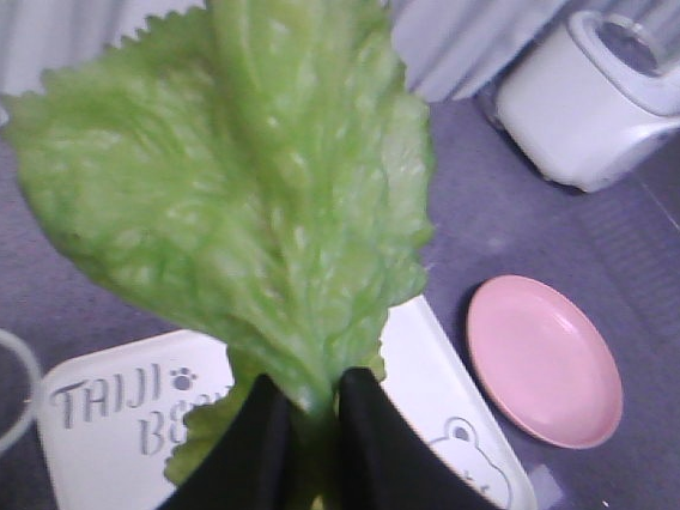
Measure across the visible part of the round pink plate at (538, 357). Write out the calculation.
Actual span ≈ 19.7 cm
Edges: (477, 290), (609, 436)
Span in the image = √((609 − 477)² + (436 − 290)²) = 197 px
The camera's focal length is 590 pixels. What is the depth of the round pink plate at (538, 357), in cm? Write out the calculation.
Distance from the camera = focal length × actual span ÷ span in the image = 590 × 19.7 ÷ 197 = 59.0 cm
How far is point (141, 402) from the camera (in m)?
0.451
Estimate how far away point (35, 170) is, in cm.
10.5
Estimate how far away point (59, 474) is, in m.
0.397
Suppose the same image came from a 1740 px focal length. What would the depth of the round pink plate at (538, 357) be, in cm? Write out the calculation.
Distance from the camera = focal length × actual span ÷ span in the image = 1740 × 19.7 ÷ 197 = 174.0 cm
